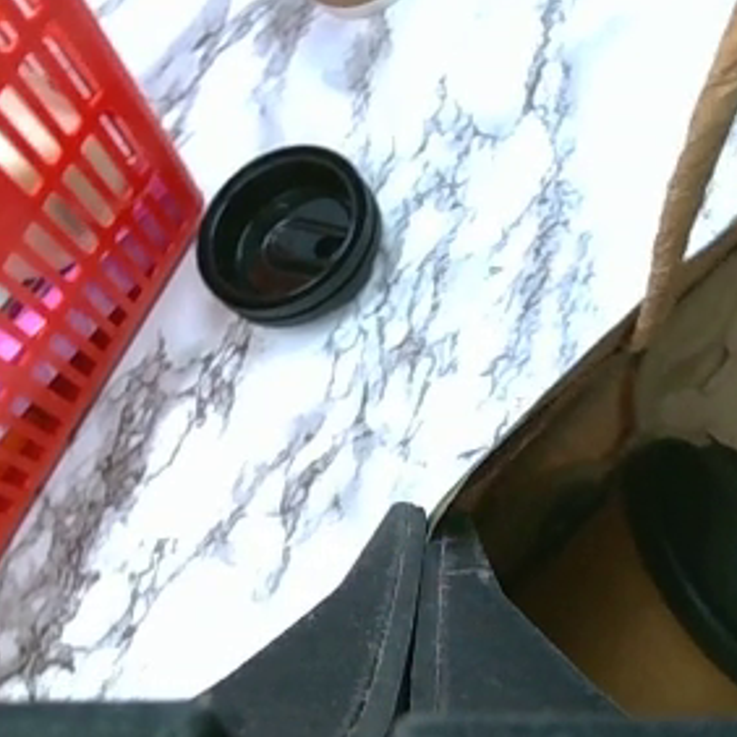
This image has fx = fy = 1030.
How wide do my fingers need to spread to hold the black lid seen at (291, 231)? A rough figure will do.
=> Something like 90 millimetres.
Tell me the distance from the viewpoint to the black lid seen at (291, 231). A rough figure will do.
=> 502 millimetres, roughly.
